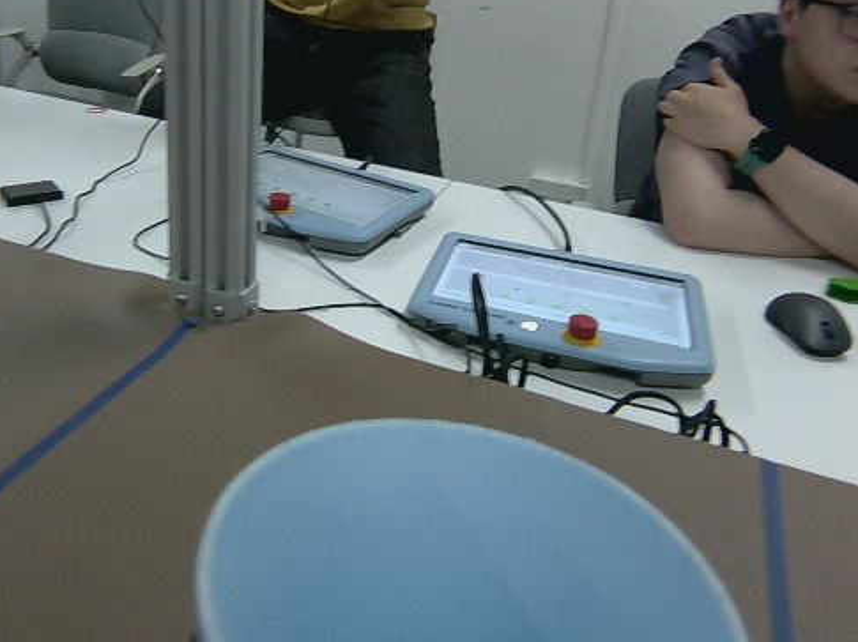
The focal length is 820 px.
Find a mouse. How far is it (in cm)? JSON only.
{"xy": [814, 324], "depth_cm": 87.0}
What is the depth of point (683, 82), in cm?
112.5
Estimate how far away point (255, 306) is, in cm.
63.8
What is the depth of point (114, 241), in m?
0.999
